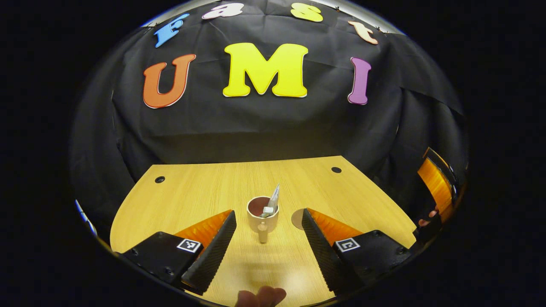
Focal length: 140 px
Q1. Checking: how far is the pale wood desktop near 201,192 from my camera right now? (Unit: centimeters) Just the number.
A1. 40.1

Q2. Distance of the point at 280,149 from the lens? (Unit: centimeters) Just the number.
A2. 60.4

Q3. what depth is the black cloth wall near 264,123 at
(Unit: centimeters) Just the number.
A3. 53.3

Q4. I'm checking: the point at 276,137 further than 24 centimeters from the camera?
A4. yes

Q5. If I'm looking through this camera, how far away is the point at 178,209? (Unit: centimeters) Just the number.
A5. 31.3

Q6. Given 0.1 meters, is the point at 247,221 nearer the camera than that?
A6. no

